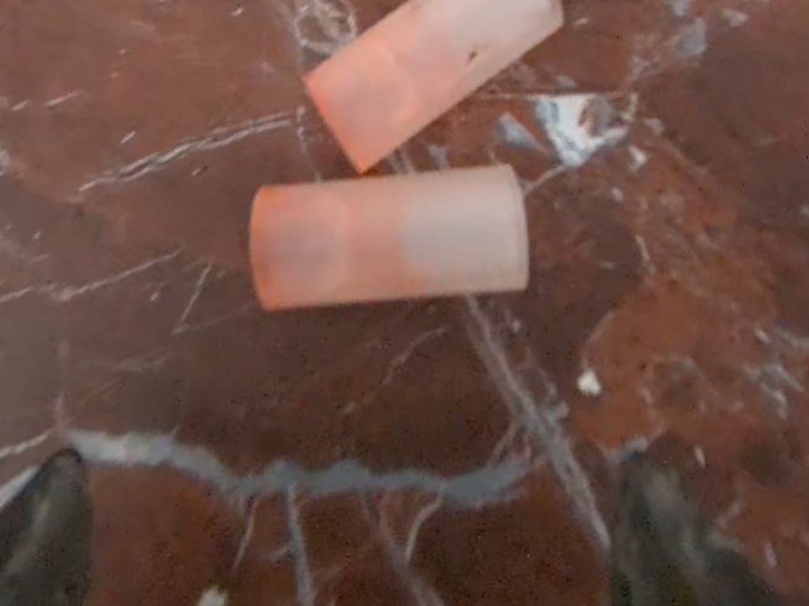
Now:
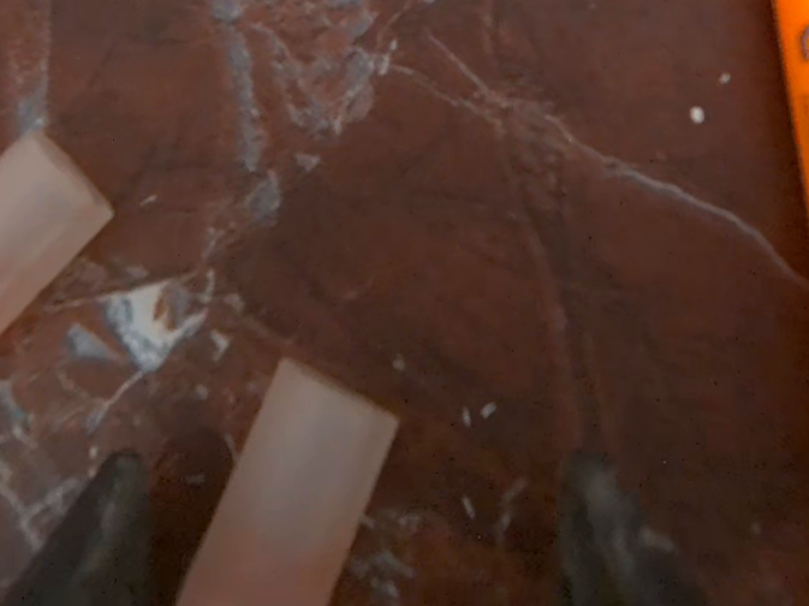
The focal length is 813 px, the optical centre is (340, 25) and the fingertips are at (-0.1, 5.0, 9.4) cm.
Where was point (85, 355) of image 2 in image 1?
[514, 141]
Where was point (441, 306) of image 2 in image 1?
out of view
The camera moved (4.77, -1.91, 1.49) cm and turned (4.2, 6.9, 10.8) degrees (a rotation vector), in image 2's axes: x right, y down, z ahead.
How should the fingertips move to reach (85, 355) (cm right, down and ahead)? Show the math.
Match in image 1: (514, 141)
Lens distortion: small
Without the rotation = (514, 141) rotated by (-4.2, -6.9, -10.8) degrees = (440, 174)
Disparity in x = 440 − 85 = 355 px
Pixels from centre = 440 − 340 = 100 px
Depth = (focal length × move right − pixels from centre × move ahead) / disparity = (813 × 4.77 − 100 × 1.49) / 355 = (3878.01 − 149) / 355 = 3729.01 / 355 = 10.5 cm
Right of the camera ≈ -3.3 cm
Down from the camera ≈ 4.0 cm
From the fingertips = (right, down, depth) − fingertips = (-3.3, 4.0, 10.5) − (-0.1, 5.0, 9.4) = (-3.2, -1.0, 1.1) cm
Is that point where the fingertips would close? maybe
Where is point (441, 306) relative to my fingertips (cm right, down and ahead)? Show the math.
Match in image 1: out of view, so can't triangulate
Depth by eye ≈ 10.5 cm
Right of the camera ≈ 1.3 cm
Down from the camera ≈ 3.4 cm
From the fingertips = (right, down, depth) − fingertips = (1.3, 3.4, 10.5) − (-0.1, 5.0, 9.4) = (1.4, -1.6, 1.1) cm
Is that point where the fingertips would close? no
